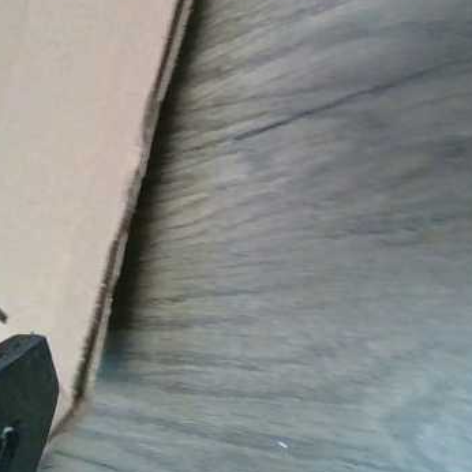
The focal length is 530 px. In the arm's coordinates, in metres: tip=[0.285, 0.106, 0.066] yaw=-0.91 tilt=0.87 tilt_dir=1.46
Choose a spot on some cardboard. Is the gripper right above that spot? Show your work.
Cardboard: at (17, 41)
Where the gripper would land: (436, 328)
Error right in the picture ≈ -0.222 m
Error up in the picture ≈ 0.126 m
Picture right, in the arm's axes = (cos(yaw), sin(yaw)) = (cos(-0.91), sin(-0.91)) = (0.614, -0.790)
Picture up, in the arm's axes = (-sin(yaw), cos(yaw)) = (0.790, 0.614)
Move = error right * picture right + error up * picture up = -0.222 * (0.614, -0.790) + 0.126 * (0.790, 0.614) = (-0.037, 0.253) m
Goal = tip + move = (0.285, 0.106) + (-0.037, 0.253) = (0.248, 0.359) m
Distance to move = sqrt((-0.037)^2 + 0.253^2) = 0.256 m
Lined up (within 0.02 m)? 0.256 >= 0.02, so no
